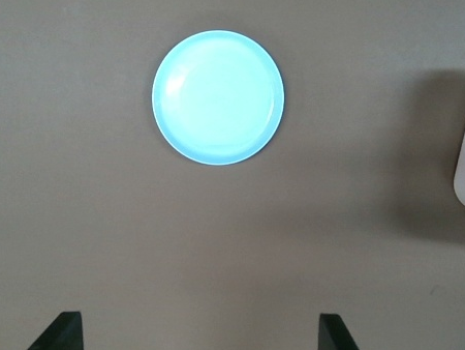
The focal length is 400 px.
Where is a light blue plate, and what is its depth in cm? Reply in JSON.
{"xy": [218, 89], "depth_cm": 57.6}
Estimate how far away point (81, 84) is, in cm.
58.0
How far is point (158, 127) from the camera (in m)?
0.59
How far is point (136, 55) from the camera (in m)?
0.57
